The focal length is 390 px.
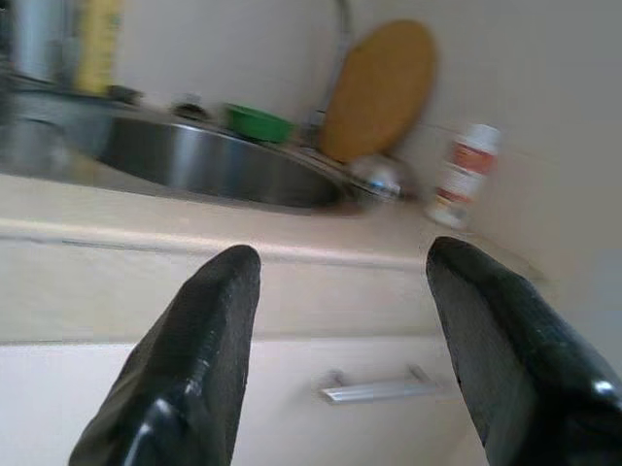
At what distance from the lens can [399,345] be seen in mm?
376

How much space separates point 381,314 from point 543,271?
0.760 ft

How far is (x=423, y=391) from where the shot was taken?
39.9cm

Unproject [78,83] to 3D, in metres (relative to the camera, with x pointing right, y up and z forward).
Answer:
(-0.370, 0.230, 0.622)

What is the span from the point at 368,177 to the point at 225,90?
0.38 metres

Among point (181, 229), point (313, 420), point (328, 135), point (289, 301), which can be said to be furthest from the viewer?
point (328, 135)

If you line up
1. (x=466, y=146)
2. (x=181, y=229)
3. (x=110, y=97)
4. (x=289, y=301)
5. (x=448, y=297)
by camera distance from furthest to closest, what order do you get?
(x=110, y=97) → (x=466, y=146) → (x=289, y=301) → (x=181, y=229) → (x=448, y=297)

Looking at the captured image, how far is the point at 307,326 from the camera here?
1.053ft

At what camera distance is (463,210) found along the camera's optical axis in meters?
0.48

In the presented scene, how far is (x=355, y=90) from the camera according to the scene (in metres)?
0.79

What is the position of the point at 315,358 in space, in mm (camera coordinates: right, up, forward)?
(4, -113, 341)

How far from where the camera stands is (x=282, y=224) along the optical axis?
1.060ft

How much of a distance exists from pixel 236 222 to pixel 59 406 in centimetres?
17.1

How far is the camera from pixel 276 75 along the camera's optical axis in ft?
2.67

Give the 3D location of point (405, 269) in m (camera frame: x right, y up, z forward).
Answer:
(0.081, -0.035, 0.337)

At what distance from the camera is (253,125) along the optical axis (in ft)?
2.38

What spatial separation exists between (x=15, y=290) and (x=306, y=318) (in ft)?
0.63

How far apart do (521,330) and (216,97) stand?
2.638 ft

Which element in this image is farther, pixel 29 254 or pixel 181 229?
pixel 181 229

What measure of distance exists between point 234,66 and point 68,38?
0.954ft

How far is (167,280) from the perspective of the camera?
0.819ft

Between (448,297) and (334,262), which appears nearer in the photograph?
(448,297)

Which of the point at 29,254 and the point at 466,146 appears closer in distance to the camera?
the point at 29,254
